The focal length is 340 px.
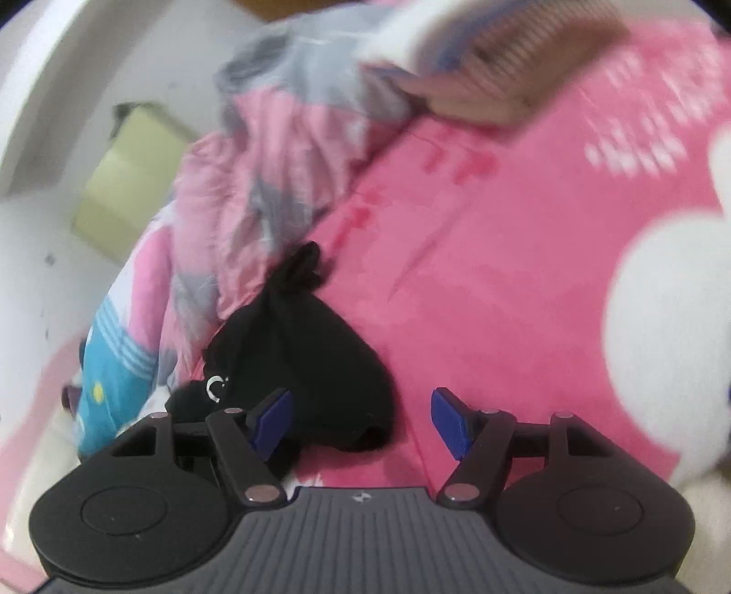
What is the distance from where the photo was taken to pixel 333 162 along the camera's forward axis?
534 mm

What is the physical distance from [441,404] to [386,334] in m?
0.131

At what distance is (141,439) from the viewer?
0.068 m

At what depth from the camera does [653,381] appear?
0.093m

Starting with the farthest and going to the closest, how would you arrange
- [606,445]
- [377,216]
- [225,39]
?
[225,39] > [377,216] > [606,445]

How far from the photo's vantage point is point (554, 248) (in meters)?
0.166

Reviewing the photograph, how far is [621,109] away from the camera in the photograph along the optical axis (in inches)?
6.29

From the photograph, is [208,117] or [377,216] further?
[208,117]

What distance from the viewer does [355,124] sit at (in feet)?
1.643

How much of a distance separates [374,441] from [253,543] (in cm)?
15.5

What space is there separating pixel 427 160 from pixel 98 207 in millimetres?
2398

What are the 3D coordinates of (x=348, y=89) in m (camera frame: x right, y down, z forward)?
(-0.025, -0.370, 0.473)

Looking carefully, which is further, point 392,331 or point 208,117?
point 208,117

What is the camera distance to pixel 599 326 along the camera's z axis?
12.4 centimetres

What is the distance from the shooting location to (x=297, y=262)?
423 millimetres

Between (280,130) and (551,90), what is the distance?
1.509 feet

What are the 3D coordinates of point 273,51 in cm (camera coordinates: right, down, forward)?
(-20.7, -60.5, 59.4)
